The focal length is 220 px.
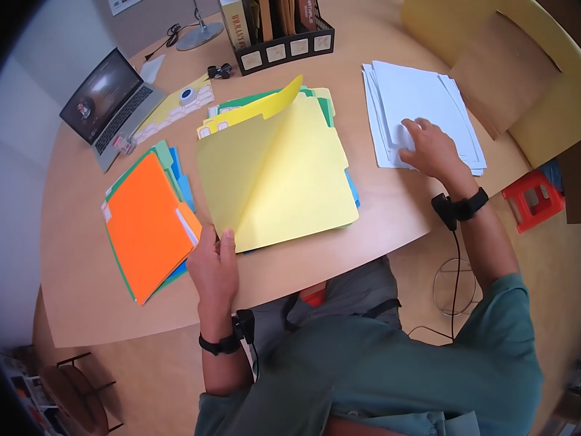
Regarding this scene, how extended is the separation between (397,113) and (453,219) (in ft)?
0.877

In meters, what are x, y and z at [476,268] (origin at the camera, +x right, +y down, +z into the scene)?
(0.323, 0.089, 0.283)

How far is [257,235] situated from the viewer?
1.255 feet

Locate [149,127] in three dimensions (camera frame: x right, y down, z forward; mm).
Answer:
(-420, -264, 521)

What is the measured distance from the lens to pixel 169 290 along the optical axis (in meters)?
0.391

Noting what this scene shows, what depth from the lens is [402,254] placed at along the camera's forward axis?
1.099m

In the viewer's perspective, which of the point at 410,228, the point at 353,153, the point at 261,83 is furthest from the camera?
the point at 261,83

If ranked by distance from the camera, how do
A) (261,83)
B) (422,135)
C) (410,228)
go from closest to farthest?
(422,135), (410,228), (261,83)

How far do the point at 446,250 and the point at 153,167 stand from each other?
140.7 cm

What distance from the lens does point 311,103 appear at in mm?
434

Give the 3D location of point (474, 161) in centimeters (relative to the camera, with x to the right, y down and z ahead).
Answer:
(43.5, -13.8, 38.4)

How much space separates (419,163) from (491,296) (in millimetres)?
264

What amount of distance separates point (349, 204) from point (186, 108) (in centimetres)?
50.1

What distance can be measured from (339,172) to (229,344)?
0.353 meters

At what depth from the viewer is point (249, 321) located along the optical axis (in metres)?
0.362

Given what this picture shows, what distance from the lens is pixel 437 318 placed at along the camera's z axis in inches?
39.40

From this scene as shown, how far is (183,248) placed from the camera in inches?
15.66

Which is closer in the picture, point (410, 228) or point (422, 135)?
point (422, 135)

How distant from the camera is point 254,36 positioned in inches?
17.48

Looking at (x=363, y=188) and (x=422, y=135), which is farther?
(x=363, y=188)

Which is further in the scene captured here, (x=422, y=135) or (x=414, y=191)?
(x=414, y=191)

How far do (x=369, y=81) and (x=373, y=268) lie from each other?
1.649 ft

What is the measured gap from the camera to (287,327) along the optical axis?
0.518 m
